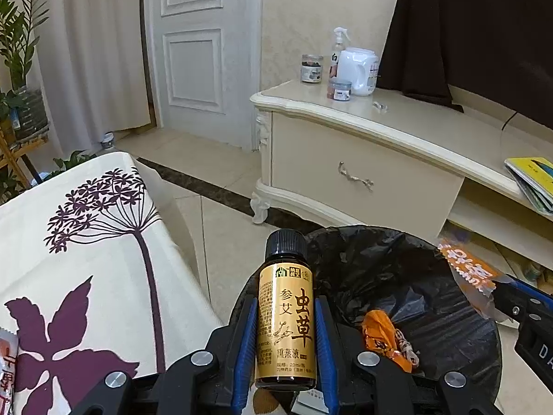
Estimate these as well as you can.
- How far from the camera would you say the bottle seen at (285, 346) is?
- I'd say 9.7 centimetres.
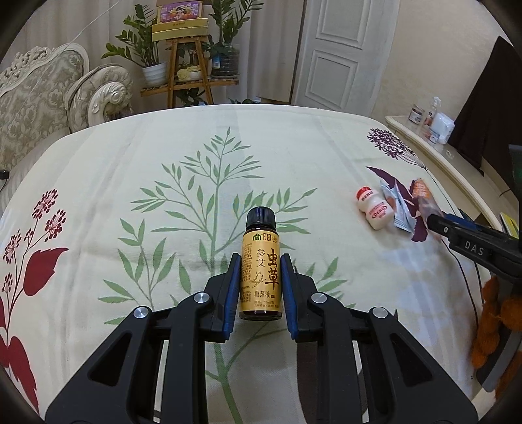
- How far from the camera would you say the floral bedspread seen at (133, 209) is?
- I'd say 15.8 centimetres.
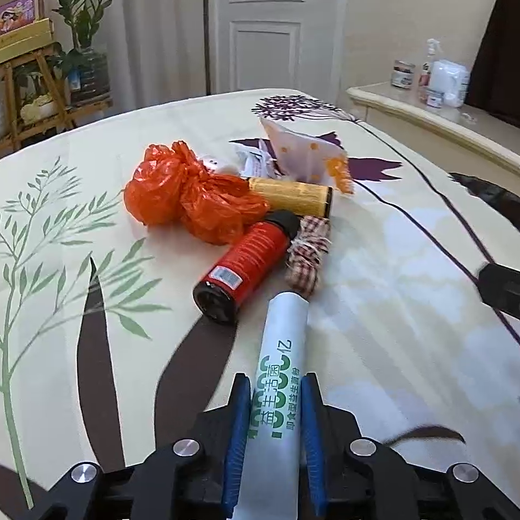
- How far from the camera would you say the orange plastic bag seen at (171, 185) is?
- I'd say 16.6 centimetres.
